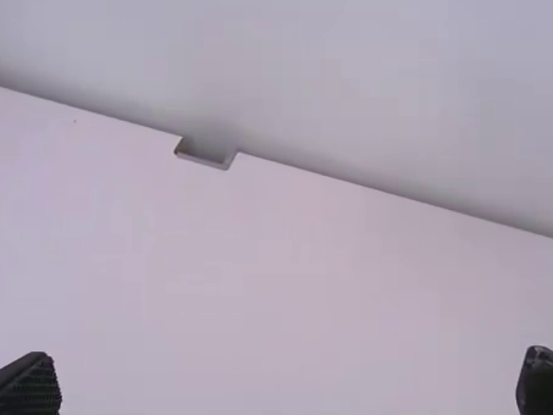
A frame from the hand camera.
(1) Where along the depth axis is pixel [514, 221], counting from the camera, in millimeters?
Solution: Close to 517 millimeters.
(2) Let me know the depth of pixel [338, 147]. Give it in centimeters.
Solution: The camera is 51.7 centimeters from pixel [338, 147].
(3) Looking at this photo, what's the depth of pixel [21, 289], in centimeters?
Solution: Around 41.1 centimeters.
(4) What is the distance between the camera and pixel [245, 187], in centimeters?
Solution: Around 50.4 centimeters.
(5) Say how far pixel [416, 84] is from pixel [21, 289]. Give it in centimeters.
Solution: About 39.3 centimeters apart.
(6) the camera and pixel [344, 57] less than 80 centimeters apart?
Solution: yes
